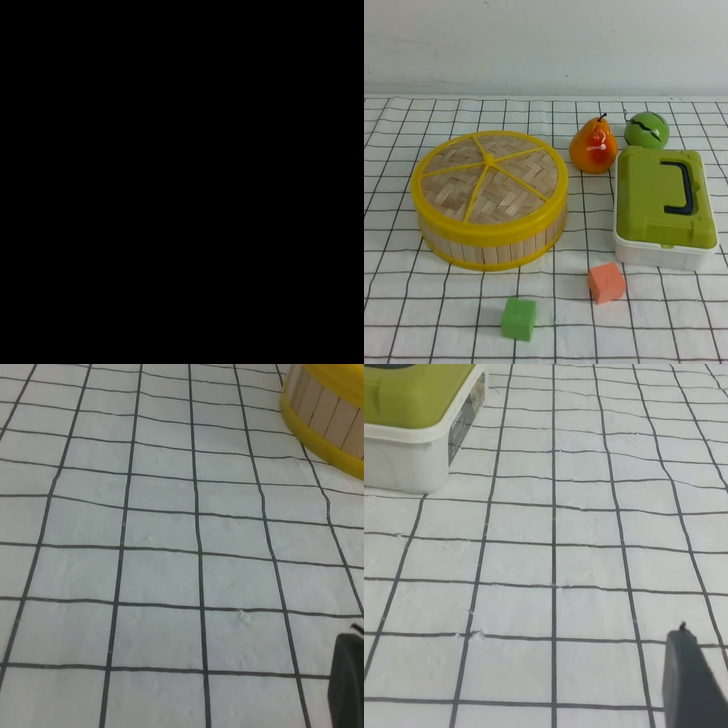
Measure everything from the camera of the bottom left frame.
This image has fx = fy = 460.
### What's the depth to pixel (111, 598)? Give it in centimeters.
25.2 centimeters.

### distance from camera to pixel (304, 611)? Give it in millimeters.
265 millimeters.

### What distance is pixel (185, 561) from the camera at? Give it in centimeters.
28.1 centimeters.

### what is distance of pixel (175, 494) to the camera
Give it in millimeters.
326 millimeters.

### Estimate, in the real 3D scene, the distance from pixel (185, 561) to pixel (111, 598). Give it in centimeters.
5.4 centimeters.

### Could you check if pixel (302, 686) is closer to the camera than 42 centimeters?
Yes.

